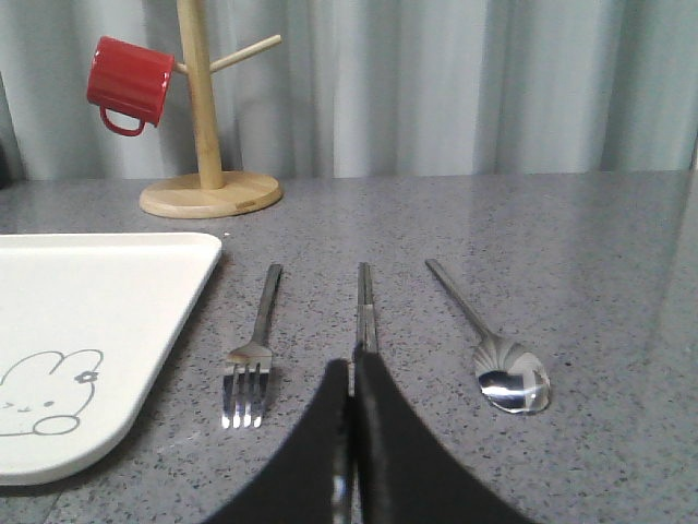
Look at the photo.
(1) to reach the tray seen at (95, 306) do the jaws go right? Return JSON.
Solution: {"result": false}
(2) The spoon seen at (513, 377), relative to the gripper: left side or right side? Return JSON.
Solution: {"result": "right"}
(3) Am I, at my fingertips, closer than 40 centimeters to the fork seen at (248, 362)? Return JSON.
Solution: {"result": true}
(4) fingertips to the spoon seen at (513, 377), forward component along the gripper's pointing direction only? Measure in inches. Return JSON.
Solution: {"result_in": 5.3}
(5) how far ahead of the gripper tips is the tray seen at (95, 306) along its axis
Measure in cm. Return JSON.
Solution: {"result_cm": 22.4}
